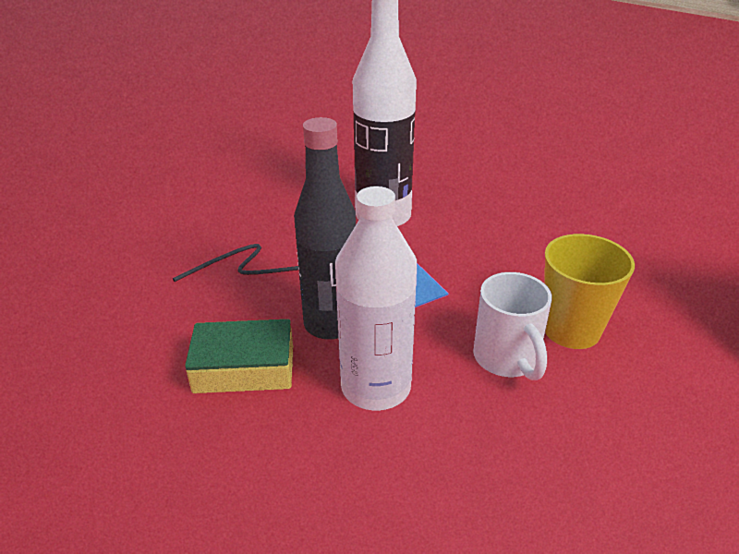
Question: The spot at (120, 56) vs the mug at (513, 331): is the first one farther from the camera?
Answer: yes

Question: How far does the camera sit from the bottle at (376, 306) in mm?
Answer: I'd say 540 mm.

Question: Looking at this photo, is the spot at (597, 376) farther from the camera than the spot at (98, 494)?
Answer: yes

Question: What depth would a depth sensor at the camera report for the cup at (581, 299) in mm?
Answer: Approximately 632 mm.

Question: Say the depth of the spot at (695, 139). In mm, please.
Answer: Roughly 1066 mm from the viewpoint.

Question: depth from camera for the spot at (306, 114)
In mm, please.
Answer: It's about 1156 mm away.

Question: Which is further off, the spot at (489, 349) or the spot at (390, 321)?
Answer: Looks like the spot at (489, 349).

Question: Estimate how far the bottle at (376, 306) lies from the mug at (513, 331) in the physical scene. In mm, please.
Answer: Somewhere around 152 mm.

